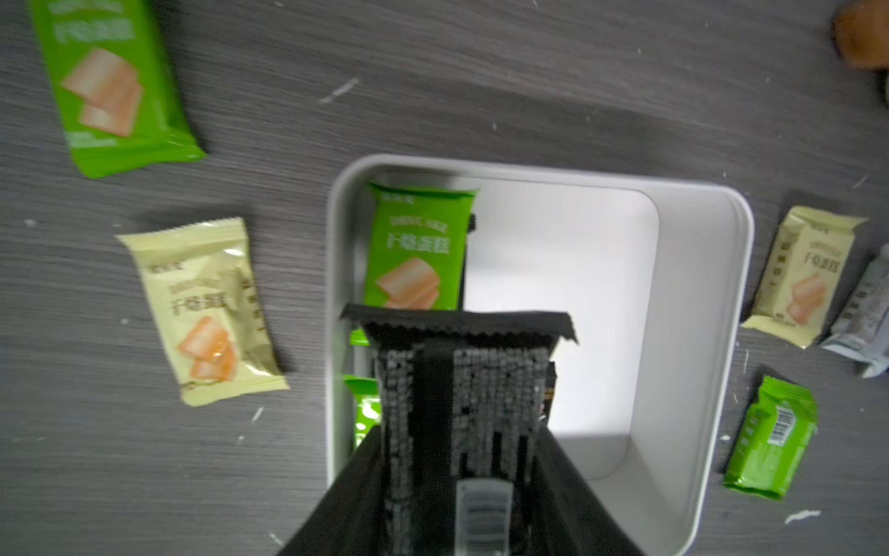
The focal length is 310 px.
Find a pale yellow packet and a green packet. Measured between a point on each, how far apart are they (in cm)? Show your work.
Pale yellow packet: pixel (192, 261), depth ≈ 14.8 cm
Green packet: pixel (782, 413), depth ≈ 21.1 cm
Difference in the image plane ≈ 36.3 cm
Depth difference = 21.1 - 14.8 = 6.3 cm
Straight-line distance = √(difference in the image plane² + depth difference²) = √(36.3² + 6.3²) = 36.8 cm
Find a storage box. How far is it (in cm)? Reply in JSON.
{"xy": [628, 251], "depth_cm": 19.1}
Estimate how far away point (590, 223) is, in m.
0.184
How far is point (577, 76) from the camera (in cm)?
17.2
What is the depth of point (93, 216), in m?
0.153
